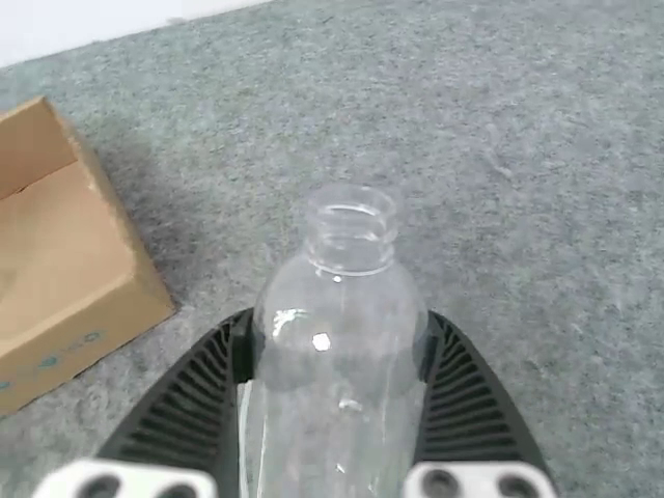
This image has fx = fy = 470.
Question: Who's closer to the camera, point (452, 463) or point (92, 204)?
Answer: Point (452, 463)

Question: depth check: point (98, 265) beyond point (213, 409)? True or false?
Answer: True

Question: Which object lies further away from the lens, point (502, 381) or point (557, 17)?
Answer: Point (557, 17)

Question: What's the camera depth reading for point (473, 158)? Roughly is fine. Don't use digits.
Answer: Twenty-eight centimetres

